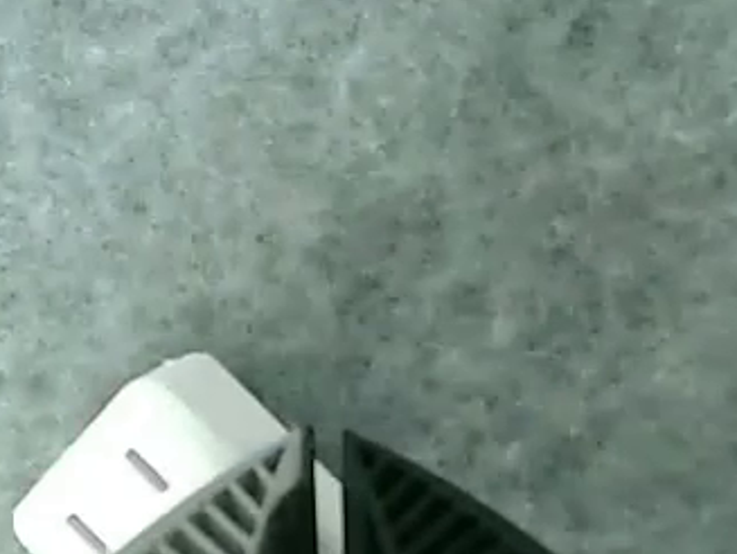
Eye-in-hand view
Say how far pixel (x=107, y=203) is from the white outlet socket at (x=134, y=474). I need it in mm. Answer in JSON.

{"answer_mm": 37}

How far apart are pixel (x=406, y=365) and pixel (x=373, y=291) in real space, point to point in mm? Answer in JSON.

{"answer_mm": 11}

Looking at this photo, what's the depth of the white outlet socket at (x=134, y=474) in mm? Answer in JSON.

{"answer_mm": 131}

